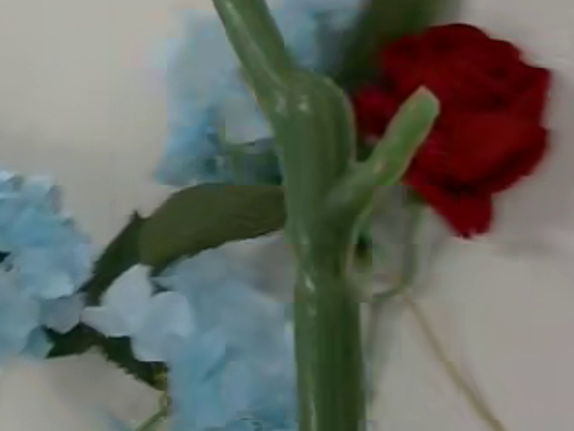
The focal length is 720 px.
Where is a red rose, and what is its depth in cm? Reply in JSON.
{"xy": [488, 121], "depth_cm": 28.8}
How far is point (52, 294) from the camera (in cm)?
51.0
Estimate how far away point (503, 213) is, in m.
0.347
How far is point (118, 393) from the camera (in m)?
0.523
